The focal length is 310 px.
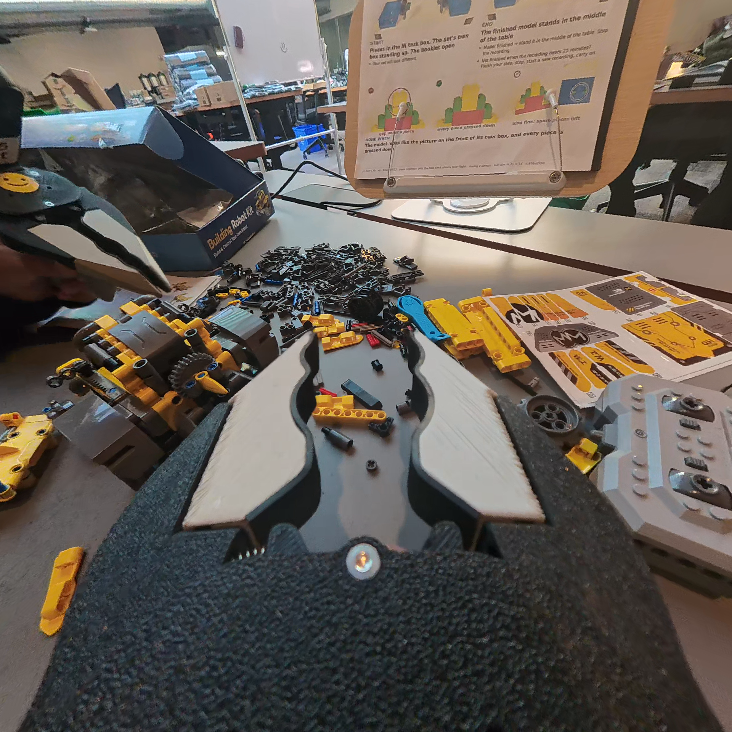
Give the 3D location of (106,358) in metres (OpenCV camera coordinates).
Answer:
(-0.147, -0.004, 0.174)

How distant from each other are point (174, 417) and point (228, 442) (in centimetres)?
13.8

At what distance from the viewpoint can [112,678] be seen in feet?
0.130

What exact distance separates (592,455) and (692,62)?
189.6cm

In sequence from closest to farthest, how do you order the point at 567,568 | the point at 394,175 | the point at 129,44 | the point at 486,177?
1. the point at 567,568
2. the point at 486,177
3. the point at 394,175
4. the point at 129,44

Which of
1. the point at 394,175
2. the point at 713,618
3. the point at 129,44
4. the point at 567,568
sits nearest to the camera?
the point at 567,568

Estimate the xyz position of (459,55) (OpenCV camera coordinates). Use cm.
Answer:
(11.0, -36.3, 35.9)

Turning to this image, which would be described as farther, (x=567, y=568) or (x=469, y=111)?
(x=469, y=111)

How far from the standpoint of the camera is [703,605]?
0.132 m

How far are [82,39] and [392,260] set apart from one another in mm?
7811

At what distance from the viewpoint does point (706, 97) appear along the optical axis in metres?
0.960

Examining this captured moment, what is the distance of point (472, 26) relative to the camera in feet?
1.143

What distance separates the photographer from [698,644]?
0.124m

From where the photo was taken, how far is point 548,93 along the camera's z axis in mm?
339

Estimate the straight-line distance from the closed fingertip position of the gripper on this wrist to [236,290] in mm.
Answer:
294

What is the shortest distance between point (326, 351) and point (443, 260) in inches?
8.19

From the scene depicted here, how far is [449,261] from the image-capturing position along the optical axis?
0.388 m

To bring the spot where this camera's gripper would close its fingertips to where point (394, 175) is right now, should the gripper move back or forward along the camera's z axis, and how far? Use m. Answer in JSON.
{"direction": "forward", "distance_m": 0.254}

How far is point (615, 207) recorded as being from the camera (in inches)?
66.75

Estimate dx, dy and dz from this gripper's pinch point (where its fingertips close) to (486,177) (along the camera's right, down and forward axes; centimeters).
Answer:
(14.3, -21.0, 21.2)

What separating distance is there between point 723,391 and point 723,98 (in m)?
1.417

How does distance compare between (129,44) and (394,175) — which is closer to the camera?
(394,175)

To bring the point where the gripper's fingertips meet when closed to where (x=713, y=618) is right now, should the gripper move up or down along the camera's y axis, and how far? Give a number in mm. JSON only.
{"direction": "down", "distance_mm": 120}

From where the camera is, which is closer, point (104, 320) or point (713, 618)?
point (713, 618)

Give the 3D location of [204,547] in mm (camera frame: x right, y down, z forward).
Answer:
(-30, 34, 57)

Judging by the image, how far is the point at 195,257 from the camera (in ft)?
1.426

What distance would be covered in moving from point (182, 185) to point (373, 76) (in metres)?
0.333
